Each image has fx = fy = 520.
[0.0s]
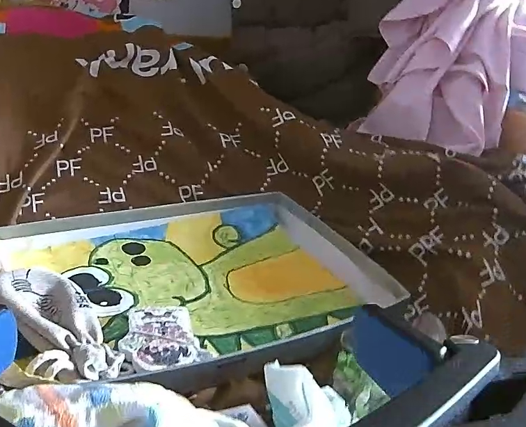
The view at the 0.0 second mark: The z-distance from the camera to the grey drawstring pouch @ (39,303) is 0.387 metres.
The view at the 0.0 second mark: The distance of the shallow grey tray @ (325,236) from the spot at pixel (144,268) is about 0.198 metres.
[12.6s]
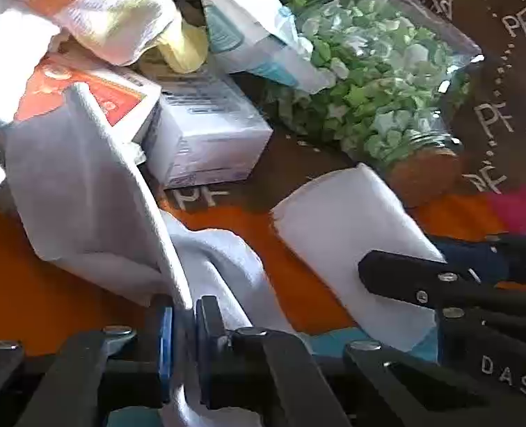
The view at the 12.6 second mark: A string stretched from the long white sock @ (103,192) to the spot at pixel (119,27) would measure 0.085 metres.
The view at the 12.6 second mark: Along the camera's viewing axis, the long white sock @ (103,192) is 0.150 metres out.
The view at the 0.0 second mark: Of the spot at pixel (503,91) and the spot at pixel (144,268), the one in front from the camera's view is the spot at pixel (144,268).
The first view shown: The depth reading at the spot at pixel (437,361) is 0.099 metres.
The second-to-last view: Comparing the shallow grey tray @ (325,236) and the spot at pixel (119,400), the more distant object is the shallow grey tray @ (325,236).
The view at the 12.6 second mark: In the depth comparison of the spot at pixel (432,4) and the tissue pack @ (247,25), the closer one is the tissue pack @ (247,25).
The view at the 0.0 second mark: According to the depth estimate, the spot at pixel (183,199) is 0.636 metres from the camera.
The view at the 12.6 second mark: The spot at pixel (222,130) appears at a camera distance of 0.237 metres.
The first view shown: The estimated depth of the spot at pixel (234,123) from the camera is 0.716 metres.
